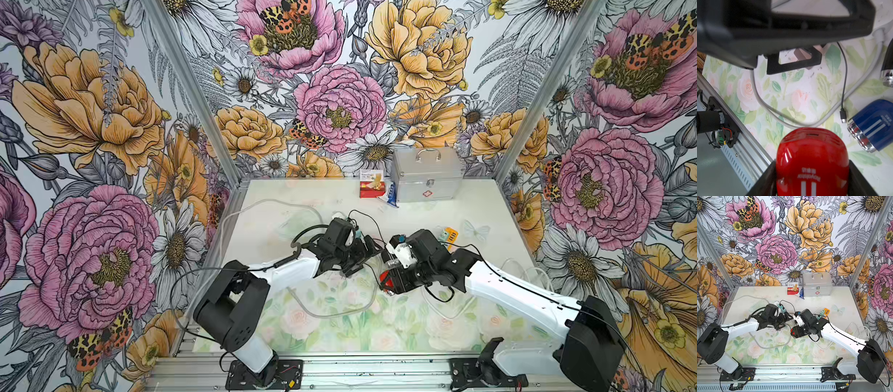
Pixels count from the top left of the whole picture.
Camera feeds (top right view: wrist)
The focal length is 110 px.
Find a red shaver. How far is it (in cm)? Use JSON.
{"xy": [812, 157], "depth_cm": 7.1}
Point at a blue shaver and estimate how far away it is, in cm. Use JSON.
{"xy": [879, 123], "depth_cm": 14.8}
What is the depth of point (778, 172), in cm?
7.6
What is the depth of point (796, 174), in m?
0.07
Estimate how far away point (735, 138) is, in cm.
33.5
